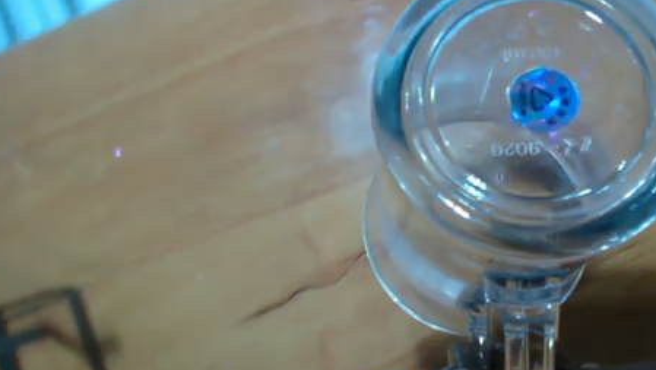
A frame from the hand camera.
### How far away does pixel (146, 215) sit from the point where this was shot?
About 44.1 cm

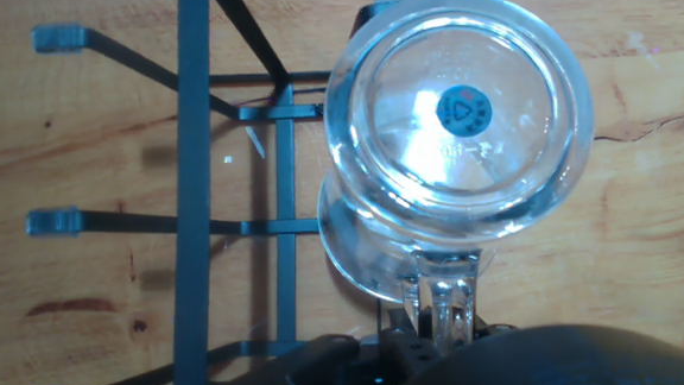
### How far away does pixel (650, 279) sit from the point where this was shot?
About 33.0 cm

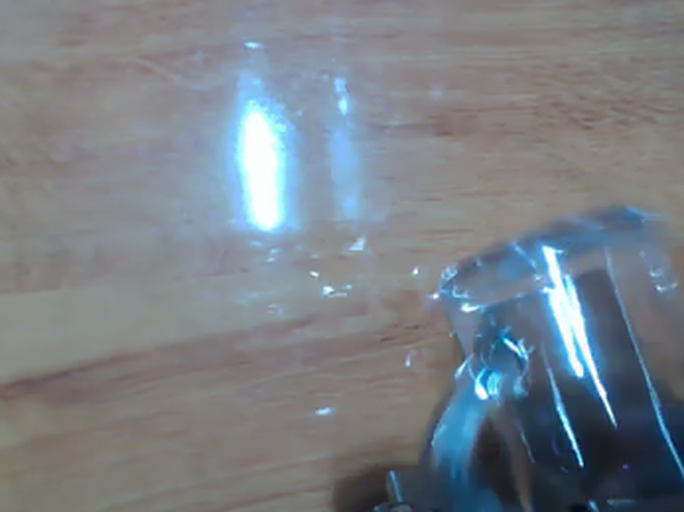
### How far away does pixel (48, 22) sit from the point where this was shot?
About 39.4 cm

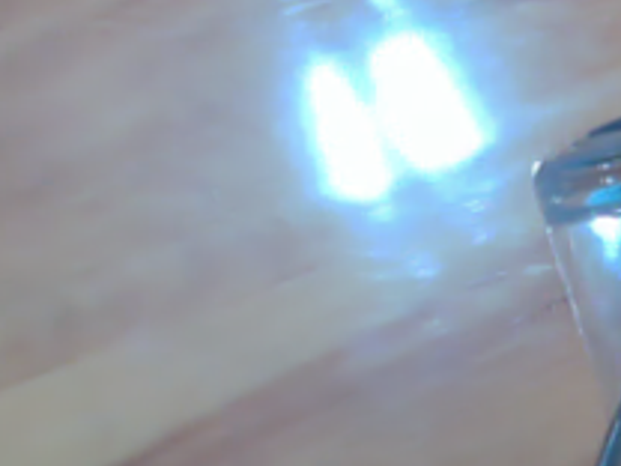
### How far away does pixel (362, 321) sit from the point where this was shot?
About 40.8 cm

